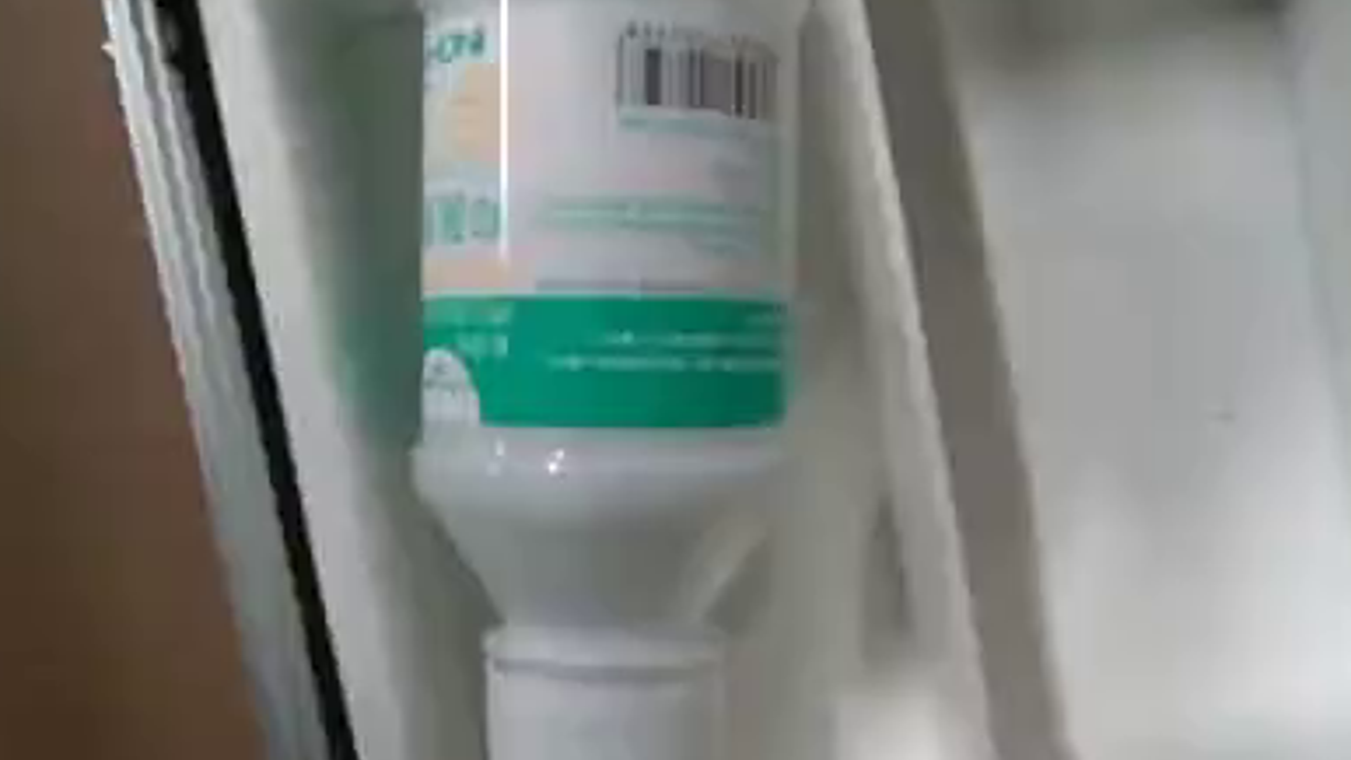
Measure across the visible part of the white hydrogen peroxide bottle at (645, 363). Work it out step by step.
True size ≈ 4.0 cm
Edge pixels: (425, 362), (786, 365)
Size in pixels = √((786 − 425)² + (365 − 362)²) = 361 px
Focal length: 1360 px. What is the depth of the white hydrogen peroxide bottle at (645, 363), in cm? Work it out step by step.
Distance from the camera = focal length × true size ÷ size in pixels = 1360 × 4.0 ÷ 361 = 15.1 cm
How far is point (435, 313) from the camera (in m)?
0.149
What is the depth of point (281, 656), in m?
0.151
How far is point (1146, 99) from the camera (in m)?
0.186
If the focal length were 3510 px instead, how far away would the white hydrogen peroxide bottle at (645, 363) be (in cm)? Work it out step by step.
Distance from the camera = focal length × true size ÷ size in pixels = 3510 × 4.0 ÷ 361 = 38.9 cm
